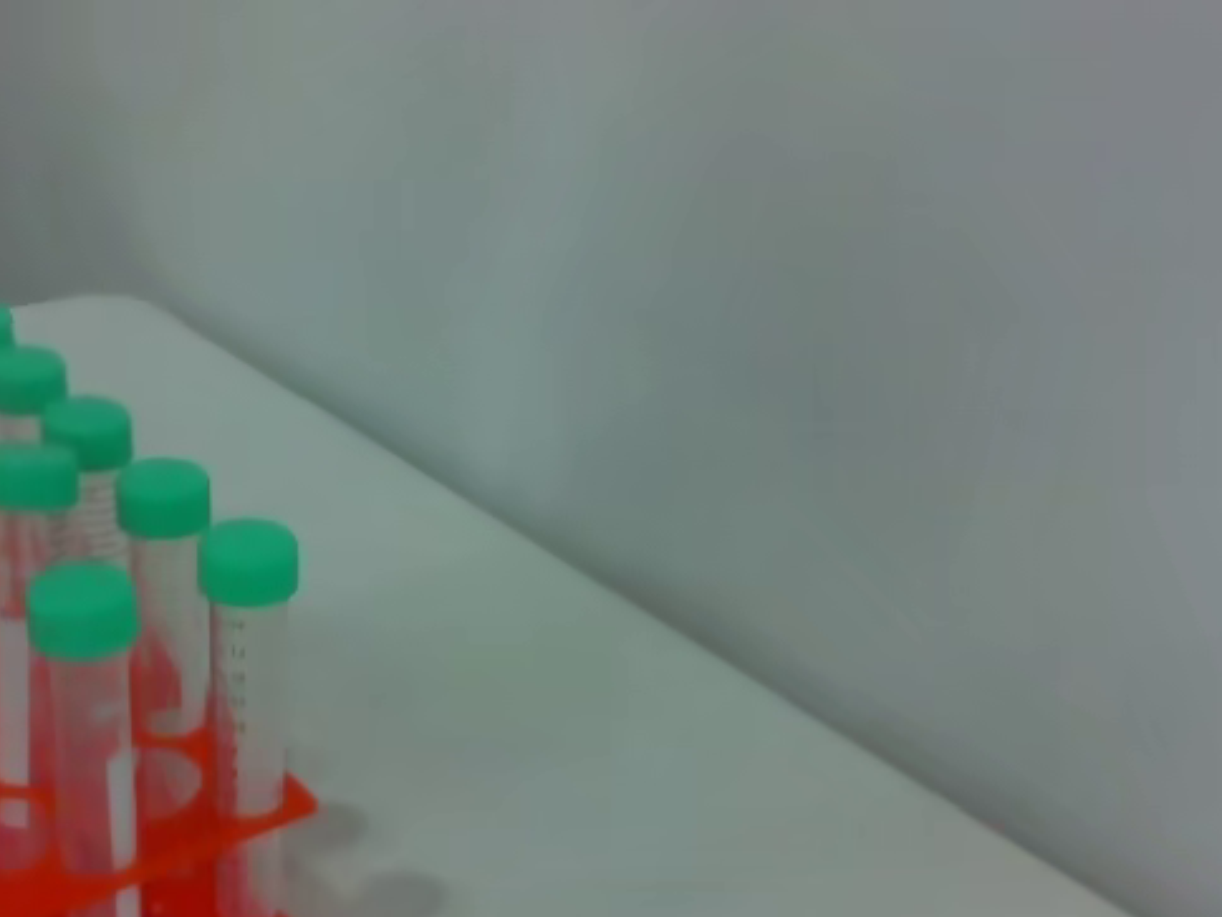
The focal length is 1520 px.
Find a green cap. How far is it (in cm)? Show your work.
Position in the image: (79, 605)
Edge pixels: (29, 612), (137, 612)
Span in the image = 137 - 29 = 108 px
True span ≈ 1.9 cm
Distance from the camera = focal length × true span / span in the image = 1520 × 1.9 / 108 = 26.7 cm
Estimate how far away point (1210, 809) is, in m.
0.385
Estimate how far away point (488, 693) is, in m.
0.478
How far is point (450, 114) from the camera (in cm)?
52.7
